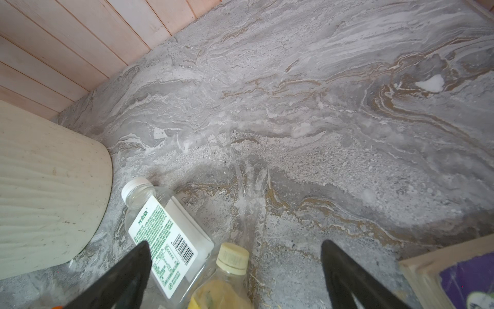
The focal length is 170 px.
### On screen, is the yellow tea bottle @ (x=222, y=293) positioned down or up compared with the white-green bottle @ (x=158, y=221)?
down

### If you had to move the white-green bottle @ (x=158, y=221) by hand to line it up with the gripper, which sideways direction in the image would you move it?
right

